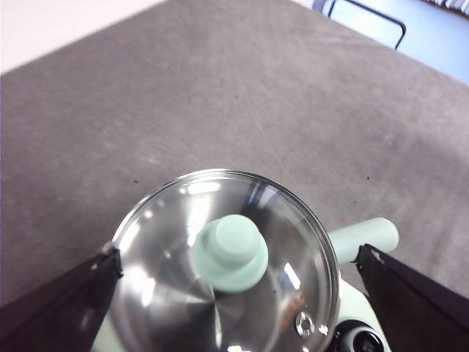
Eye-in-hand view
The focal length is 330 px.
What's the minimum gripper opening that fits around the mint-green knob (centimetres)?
4.5
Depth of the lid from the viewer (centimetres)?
22.8
